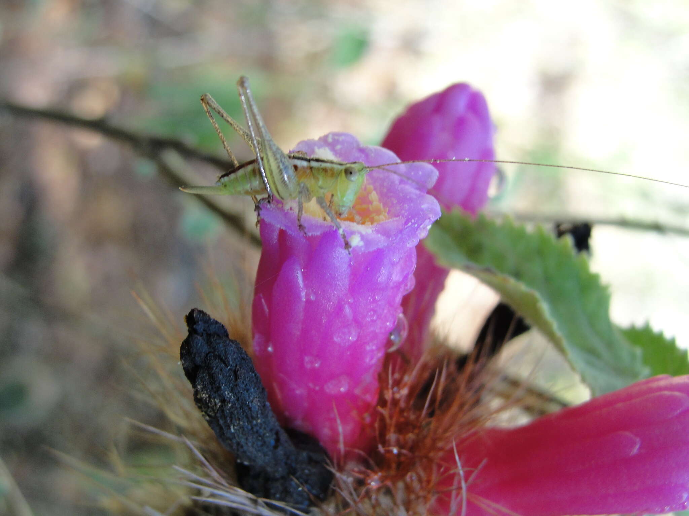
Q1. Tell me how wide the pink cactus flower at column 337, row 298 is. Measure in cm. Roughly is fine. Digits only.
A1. 1

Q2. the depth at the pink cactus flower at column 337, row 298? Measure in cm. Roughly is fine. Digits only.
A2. 5

